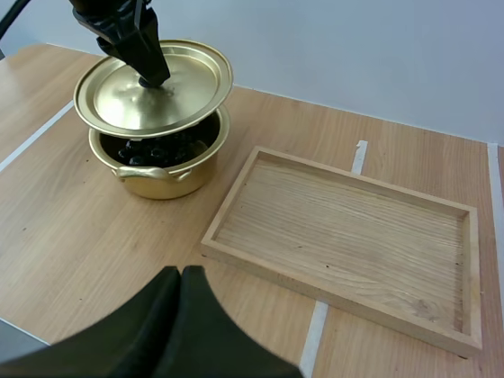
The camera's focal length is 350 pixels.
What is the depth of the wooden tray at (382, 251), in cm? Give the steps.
Real size ~ 25.8 cm
Edges: (232, 190), (479, 286)
Size in the image = sqrt((479 - 232)**2 + (286 - 190)**2) = 265 px
Distance from the camera = focal length * real size / size in the image = 350 * 25.8 / 265 = 34.1 cm
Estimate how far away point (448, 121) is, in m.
0.479
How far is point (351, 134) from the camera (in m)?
0.498
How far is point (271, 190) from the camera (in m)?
0.423
